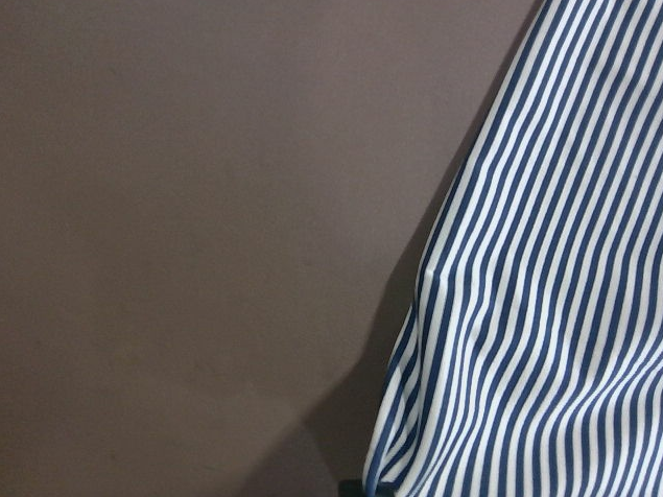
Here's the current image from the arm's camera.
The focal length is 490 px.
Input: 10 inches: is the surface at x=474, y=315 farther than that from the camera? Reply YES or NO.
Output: NO
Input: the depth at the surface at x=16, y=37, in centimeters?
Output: ~19.4 centimeters
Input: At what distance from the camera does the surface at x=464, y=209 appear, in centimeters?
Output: ~19.9 centimeters
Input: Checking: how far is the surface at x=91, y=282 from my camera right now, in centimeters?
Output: ~19.1 centimeters
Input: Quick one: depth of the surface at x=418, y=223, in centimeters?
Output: ~19.9 centimeters
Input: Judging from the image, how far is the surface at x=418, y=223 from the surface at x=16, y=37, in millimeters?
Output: ~179 millimeters
